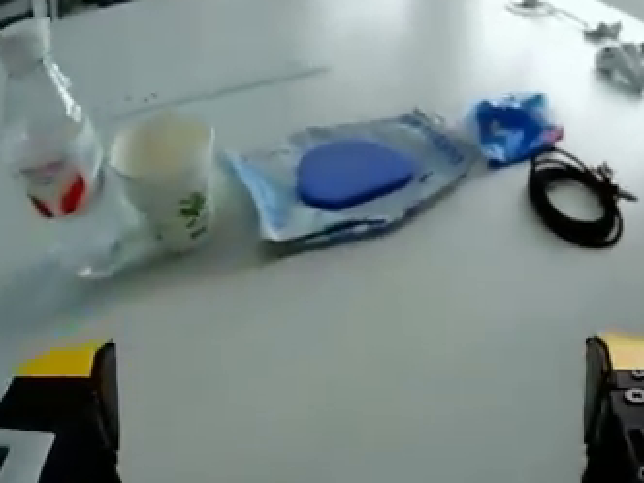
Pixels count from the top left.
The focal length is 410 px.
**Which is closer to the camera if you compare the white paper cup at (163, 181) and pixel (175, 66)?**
white paper cup at (163, 181)

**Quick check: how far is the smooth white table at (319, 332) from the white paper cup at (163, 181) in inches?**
5.2

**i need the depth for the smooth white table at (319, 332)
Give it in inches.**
9.9

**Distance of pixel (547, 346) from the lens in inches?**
9.5

